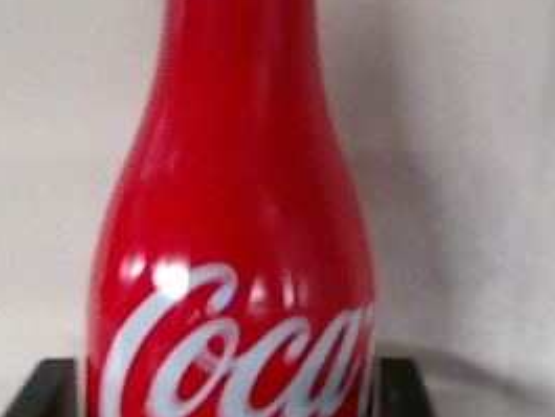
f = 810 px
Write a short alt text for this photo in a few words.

Close-up of a red Coca-Cola bottle

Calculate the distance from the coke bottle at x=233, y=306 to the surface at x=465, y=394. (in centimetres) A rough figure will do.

Estimated: 7 cm.

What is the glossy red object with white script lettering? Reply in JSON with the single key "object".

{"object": "bottle"}

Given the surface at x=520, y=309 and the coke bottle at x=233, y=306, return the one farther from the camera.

The surface at x=520, y=309, it's more distant.

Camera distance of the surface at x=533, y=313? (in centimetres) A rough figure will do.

Roughly 17 cm from the viewpoint.

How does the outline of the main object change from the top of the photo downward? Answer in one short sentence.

It is narrow at the top and curves outward to become wider lower down.

